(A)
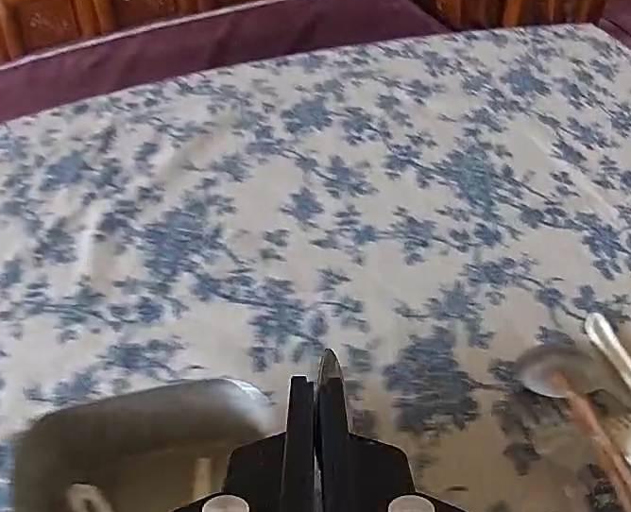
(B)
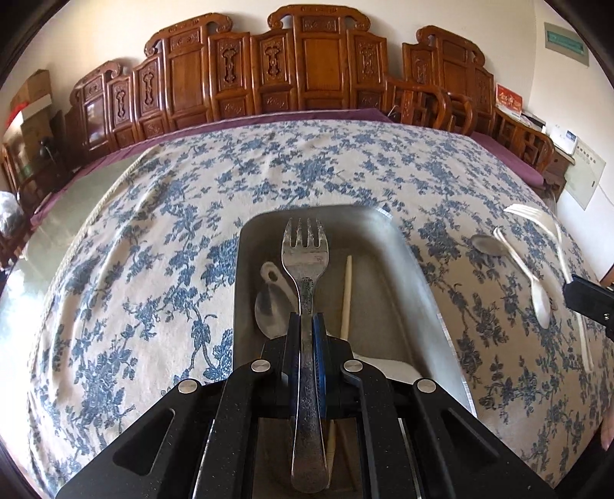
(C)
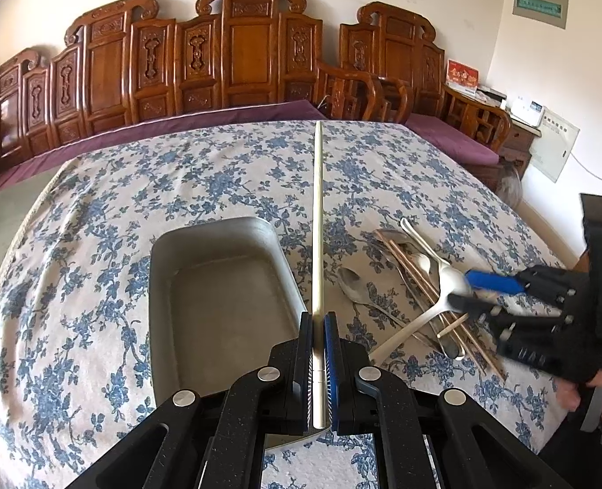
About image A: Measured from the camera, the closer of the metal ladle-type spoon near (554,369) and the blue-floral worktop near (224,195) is the metal ladle-type spoon.
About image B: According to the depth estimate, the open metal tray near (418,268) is six inches from the camera.
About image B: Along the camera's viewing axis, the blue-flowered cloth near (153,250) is nine inches out.
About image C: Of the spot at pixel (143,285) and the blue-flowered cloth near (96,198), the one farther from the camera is the blue-flowered cloth near (96,198).
